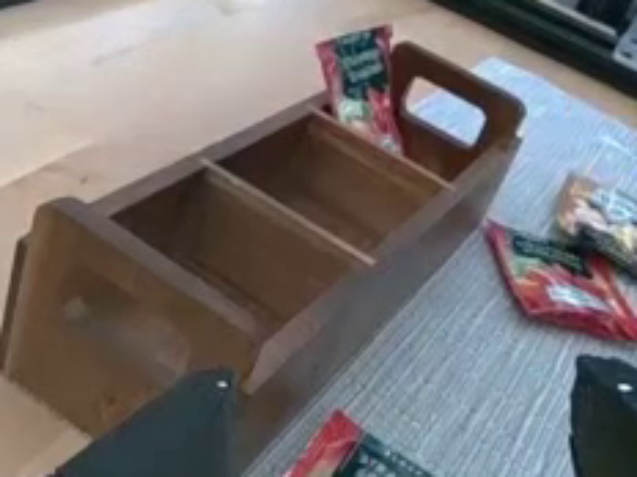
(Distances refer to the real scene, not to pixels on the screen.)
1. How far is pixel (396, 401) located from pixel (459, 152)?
15.1 cm
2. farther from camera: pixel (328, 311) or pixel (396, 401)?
Pixel (396, 401)
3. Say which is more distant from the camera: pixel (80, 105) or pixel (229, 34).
Pixel (229, 34)
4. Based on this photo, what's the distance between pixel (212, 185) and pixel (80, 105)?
14.0 cm
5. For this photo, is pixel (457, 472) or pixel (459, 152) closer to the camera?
Pixel (457, 472)
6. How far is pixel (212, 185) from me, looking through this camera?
30.1 cm
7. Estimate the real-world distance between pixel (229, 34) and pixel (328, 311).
31.9 cm
